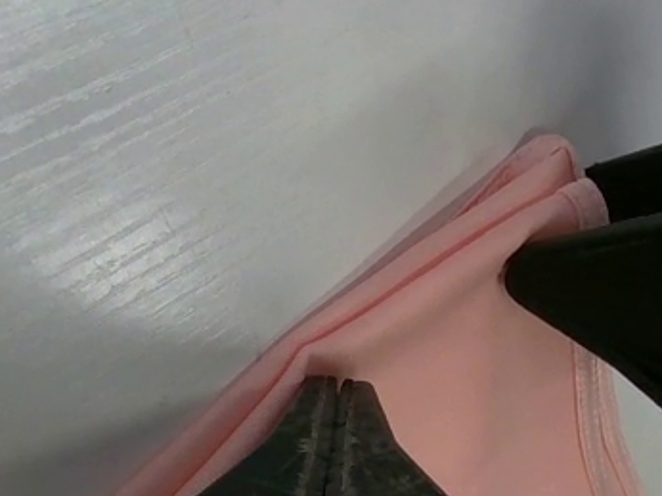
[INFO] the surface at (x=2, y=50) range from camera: 10.6 cm
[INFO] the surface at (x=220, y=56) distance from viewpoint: 12.7 cm
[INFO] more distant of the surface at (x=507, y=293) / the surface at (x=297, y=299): the surface at (x=507, y=293)
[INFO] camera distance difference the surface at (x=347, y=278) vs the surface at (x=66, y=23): 4.1 cm
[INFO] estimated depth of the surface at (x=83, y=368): 12.0 cm
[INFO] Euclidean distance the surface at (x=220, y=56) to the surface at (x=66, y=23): 2.5 cm
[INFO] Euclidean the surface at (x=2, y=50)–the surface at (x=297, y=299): 6.6 cm
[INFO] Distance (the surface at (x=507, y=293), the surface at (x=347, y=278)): 4.7 cm
